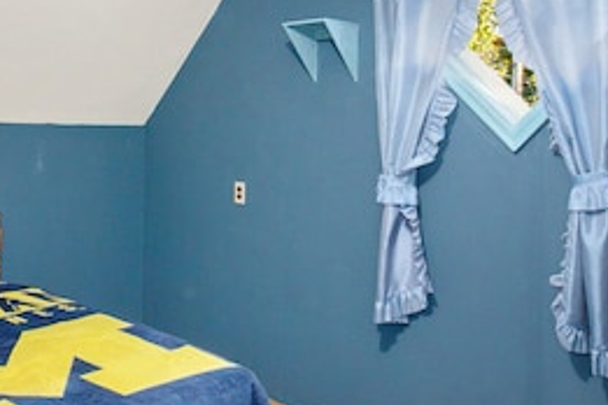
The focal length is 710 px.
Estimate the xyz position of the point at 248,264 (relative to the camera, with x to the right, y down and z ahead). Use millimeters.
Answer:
(-335, 342, 4042)

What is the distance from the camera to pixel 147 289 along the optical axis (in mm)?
4629

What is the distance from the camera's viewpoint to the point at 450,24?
313 centimetres

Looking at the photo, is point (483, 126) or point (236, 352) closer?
point (483, 126)

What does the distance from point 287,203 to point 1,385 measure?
1892mm

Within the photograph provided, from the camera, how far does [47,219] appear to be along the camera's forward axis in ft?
13.4

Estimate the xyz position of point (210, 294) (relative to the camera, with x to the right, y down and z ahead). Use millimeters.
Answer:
(-575, 544, 4250)

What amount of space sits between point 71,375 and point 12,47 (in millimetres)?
1872

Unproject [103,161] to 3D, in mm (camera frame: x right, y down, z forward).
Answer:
(-1287, -262, 4373)

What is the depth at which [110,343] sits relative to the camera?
2777mm

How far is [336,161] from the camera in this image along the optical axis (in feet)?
11.9

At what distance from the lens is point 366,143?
350 cm

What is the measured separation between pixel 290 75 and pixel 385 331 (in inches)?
54.8

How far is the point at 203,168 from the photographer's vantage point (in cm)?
424

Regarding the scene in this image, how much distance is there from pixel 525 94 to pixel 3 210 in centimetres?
279

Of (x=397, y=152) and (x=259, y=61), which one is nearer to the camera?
(x=397, y=152)

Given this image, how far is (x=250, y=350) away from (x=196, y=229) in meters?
0.79

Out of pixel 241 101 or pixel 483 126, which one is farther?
pixel 241 101

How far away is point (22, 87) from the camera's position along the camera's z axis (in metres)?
3.71

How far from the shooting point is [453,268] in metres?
3.28

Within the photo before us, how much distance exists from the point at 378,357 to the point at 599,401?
961 mm
